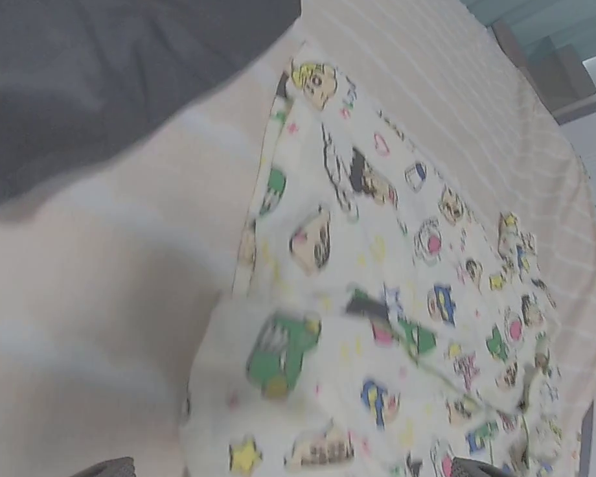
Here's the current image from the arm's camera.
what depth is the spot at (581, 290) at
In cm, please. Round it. Approximately 58 cm.
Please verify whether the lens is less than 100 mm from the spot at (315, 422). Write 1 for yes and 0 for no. 0
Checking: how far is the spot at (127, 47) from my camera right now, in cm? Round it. Somewhere near 15 cm.
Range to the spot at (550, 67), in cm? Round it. It's 123 cm away.
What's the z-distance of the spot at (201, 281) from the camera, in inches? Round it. I'd estimate 7 in.
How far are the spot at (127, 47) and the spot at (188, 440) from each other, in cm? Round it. It's about 20 cm.
